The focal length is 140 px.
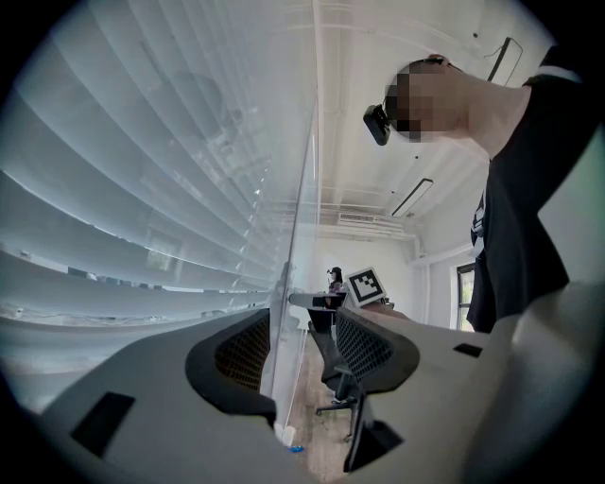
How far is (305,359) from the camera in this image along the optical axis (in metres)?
1.920

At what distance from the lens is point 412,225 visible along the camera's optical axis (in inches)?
132.86

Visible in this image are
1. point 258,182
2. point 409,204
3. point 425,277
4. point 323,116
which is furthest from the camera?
point 425,277

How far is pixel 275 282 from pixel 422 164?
9.818 ft

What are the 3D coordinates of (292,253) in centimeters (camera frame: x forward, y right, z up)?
(33.9, -2.2, -3.1)

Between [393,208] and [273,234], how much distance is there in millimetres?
3769

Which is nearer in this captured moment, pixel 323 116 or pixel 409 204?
pixel 323 116

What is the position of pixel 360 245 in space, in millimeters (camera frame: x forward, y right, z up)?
(3765, 1610, -121)

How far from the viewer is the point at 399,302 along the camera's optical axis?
10.089 ft

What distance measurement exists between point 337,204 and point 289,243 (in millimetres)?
3331

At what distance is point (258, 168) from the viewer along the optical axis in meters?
0.182

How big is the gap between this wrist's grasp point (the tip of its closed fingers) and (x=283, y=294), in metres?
0.208

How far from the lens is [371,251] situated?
3.652m

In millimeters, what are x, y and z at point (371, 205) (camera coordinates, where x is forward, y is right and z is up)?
(3304, 1715, 878)

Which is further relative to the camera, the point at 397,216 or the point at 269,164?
the point at 397,216

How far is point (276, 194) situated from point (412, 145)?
2.628 m

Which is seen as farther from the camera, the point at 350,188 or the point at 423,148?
the point at 350,188

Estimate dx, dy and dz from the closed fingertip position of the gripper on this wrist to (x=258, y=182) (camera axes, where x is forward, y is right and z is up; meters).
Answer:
(0.078, -0.069, 0.135)

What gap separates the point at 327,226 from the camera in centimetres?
357.5

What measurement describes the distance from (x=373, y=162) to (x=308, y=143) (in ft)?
7.629

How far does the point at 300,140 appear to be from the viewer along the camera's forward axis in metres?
0.368

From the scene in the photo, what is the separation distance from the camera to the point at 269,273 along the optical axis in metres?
0.250

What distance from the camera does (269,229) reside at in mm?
239

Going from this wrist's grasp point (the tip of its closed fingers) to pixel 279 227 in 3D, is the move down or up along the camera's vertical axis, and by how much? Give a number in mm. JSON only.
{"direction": "up", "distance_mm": 80}

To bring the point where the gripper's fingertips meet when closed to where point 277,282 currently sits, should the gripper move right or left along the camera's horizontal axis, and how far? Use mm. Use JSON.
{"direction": "left", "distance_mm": 57}

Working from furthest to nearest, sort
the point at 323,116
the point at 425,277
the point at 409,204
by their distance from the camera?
the point at 425,277, the point at 409,204, the point at 323,116

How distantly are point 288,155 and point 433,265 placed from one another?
418.6 cm
